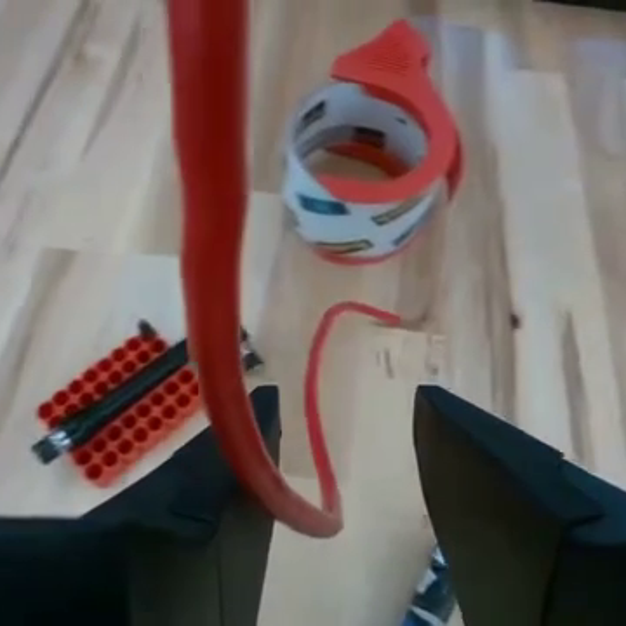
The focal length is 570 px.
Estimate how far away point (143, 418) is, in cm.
24.9
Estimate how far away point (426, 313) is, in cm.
29.7
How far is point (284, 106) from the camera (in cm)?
36.4
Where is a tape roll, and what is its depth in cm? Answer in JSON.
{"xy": [376, 119], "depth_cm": 31.8}
